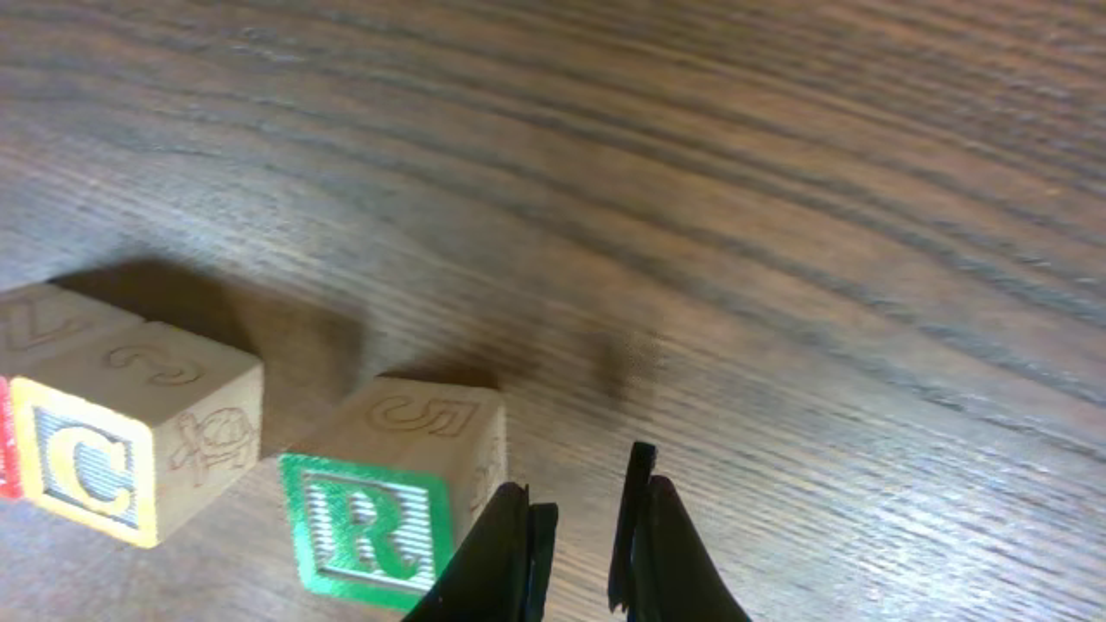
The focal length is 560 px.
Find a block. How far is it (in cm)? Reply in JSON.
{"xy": [135, 406], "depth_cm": 10.1}
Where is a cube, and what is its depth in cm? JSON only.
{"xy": [52, 320], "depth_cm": 11.7}
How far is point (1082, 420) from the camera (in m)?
0.09
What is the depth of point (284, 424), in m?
0.13
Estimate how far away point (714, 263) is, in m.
0.10
